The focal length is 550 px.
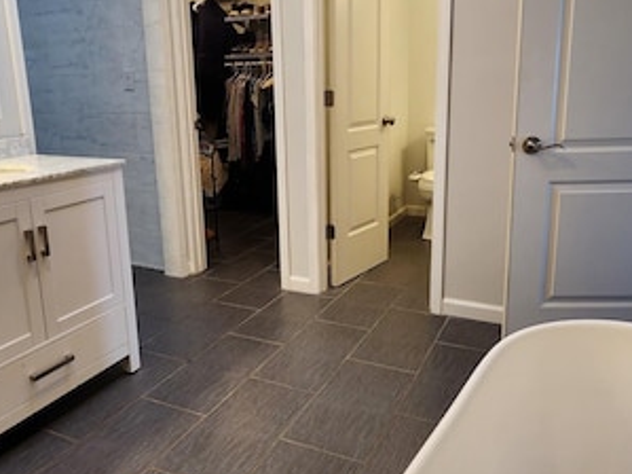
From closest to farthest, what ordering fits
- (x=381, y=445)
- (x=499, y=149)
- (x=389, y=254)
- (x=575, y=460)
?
(x=575, y=460)
(x=381, y=445)
(x=499, y=149)
(x=389, y=254)

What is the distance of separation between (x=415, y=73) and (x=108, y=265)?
312cm

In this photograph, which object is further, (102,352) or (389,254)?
(389,254)

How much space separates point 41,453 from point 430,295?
1.90 meters

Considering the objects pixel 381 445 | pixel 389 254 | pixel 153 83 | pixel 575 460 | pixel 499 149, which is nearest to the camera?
pixel 575 460

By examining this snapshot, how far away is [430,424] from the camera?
77.2 inches

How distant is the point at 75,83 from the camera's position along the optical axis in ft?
10.9

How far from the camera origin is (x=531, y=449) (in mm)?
1316

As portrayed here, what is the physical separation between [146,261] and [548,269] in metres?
2.39

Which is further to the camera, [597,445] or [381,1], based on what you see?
[381,1]

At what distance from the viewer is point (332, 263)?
315 cm

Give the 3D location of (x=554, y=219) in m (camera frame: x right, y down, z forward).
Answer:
(0.94, -0.08, 2.22)

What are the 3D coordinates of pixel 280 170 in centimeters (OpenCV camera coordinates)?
(-21, -38, 304)

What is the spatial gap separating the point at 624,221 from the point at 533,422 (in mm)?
1193

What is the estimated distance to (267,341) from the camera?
2564 mm

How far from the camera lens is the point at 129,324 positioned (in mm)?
2246

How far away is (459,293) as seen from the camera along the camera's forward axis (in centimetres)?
279

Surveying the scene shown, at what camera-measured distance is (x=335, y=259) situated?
10.3 feet

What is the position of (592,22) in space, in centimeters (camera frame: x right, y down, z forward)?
(100, -78, 198)

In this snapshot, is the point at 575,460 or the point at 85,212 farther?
the point at 85,212

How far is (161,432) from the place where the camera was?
6.27 ft

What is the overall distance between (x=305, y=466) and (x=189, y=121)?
83.0 inches

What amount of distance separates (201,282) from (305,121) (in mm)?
1161
